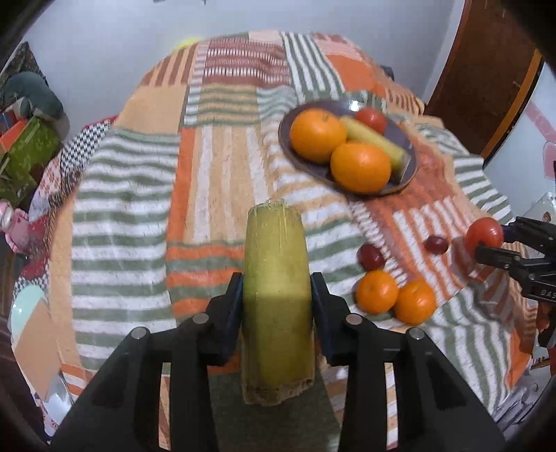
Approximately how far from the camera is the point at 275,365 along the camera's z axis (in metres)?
0.079

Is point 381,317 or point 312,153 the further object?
point 312,153

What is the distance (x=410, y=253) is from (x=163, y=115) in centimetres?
37.0

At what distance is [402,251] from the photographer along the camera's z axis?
0.181 metres

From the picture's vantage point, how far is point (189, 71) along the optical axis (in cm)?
29.6

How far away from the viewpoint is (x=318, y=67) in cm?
37.6

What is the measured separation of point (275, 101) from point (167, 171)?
206mm

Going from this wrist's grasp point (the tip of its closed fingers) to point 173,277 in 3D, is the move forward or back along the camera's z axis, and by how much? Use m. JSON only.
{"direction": "forward", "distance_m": 0.029}

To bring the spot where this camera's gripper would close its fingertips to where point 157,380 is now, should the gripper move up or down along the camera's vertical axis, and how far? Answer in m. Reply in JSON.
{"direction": "down", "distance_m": 0.022}

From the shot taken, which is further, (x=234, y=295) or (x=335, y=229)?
(x=335, y=229)

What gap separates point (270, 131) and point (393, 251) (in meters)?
0.208

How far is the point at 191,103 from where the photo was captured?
0.283 metres

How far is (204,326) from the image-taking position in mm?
72

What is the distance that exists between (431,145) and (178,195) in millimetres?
387

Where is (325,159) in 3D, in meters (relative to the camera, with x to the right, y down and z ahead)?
(0.053, -0.074, 0.232)

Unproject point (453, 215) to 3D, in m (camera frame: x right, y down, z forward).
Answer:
(0.220, -0.012, 0.202)

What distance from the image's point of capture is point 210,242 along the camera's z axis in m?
0.185

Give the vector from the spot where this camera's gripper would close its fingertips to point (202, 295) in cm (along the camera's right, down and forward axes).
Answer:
(-6.0, 2.1, 2.3)

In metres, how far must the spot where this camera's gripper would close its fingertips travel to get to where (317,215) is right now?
0.092

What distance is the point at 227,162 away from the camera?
255 millimetres

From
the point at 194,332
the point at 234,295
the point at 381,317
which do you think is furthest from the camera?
the point at 381,317

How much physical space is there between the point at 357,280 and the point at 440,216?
140 mm

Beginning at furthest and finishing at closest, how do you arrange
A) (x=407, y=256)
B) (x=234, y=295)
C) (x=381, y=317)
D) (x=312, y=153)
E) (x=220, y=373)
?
(x=312, y=153), (x=407, y=256), (x=381, y=317), (x=220, y=373), (x=234, y=295)

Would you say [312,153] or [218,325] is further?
[312,153]

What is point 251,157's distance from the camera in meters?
0.258

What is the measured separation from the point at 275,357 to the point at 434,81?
2.478 m

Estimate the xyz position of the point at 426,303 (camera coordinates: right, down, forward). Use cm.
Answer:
(11.3, 6.0, 12.6)
